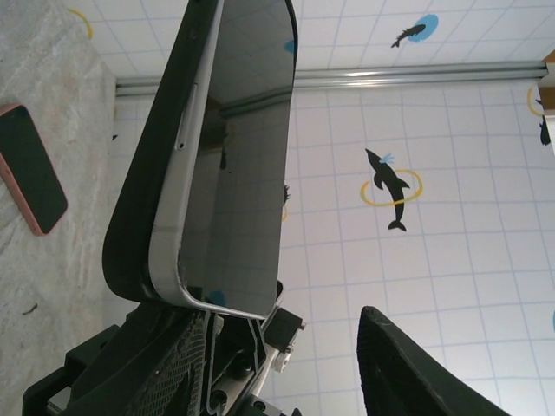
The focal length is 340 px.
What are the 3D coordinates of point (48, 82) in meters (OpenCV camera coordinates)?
(-0.309, -0.172, 0.456)

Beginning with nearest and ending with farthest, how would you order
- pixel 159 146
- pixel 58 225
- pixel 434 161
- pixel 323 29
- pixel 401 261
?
pixel 159 146, pixel 58 225, pixel 323 29, pixel 401 261, pixel 434 161

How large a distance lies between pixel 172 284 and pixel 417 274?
68.1 centimetres

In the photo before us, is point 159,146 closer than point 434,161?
Yes

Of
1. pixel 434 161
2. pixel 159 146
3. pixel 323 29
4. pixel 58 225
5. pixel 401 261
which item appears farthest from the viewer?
pixel 434 161

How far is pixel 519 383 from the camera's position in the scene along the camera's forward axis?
0.641 m

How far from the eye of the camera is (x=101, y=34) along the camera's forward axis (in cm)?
59.9

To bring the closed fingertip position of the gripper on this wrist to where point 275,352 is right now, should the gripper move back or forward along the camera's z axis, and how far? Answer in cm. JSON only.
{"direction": "forward", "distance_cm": 10.4}

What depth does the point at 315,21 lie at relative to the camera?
0.608 metres

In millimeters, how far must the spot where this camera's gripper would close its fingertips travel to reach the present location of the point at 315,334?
594

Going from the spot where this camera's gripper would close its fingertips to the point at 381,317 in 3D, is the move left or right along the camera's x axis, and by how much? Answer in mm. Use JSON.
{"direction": "right", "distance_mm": 25}

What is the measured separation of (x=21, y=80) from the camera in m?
0.404

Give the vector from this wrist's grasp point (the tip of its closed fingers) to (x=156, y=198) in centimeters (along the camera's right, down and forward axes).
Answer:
(-3.2, -3.6, -0.9)

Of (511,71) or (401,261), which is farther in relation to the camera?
(511,71)

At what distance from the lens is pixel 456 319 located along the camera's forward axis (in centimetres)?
66.3

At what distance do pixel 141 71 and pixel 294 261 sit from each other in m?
0.505

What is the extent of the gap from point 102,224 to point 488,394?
0.776 metres

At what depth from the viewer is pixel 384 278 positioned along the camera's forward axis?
2.218ft

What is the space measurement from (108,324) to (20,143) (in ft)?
1.229

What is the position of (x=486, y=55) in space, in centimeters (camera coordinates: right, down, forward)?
(46.1, -33.7, 73.6)

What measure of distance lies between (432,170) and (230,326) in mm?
698

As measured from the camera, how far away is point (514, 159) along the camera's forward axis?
74.2 centimetres

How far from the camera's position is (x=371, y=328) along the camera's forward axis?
8.2 centimetres

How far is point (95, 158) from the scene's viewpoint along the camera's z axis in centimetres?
57.6

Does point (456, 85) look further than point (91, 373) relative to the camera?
Yes

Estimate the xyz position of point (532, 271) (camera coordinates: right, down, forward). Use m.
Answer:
(0.524, 0.127, 0.689)

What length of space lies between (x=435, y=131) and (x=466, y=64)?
167mm
